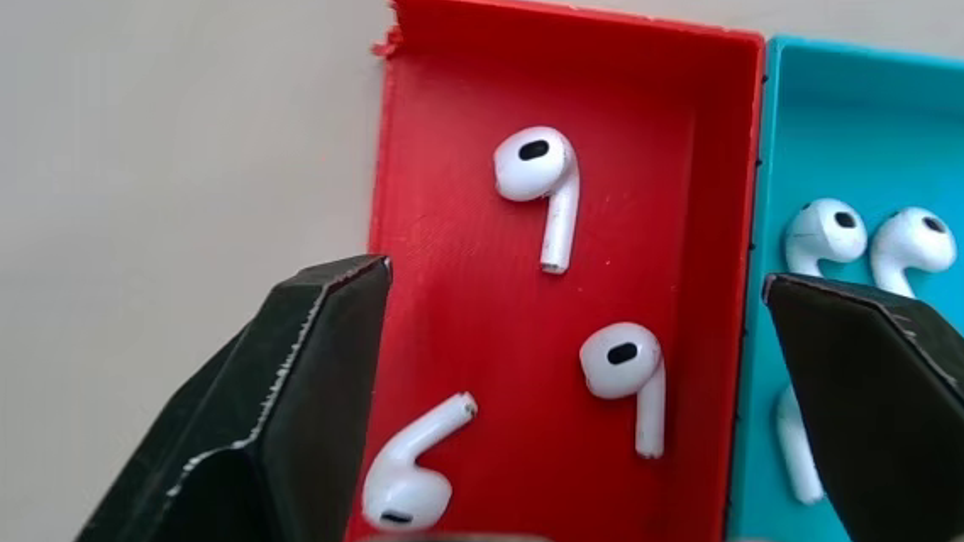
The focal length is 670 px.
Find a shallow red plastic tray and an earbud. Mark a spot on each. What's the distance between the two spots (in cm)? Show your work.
Shallow red plastic tray: at (653, 99), depth ~ 14.5 cm
Earbud: at (622, 353), depth ~ 13.9 cm
Gap across the image ~ 5.5 cm
Depth gap = 14.5 - 13.9 = 0.6 cm
Total distance = sqrt(gap across the image**2 + depth gap**2) = sqrt(5.5**2 + 0.6**2) = 5.5 cm
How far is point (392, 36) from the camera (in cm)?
13.6
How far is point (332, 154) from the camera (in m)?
0.138
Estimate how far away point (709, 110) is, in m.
0.138
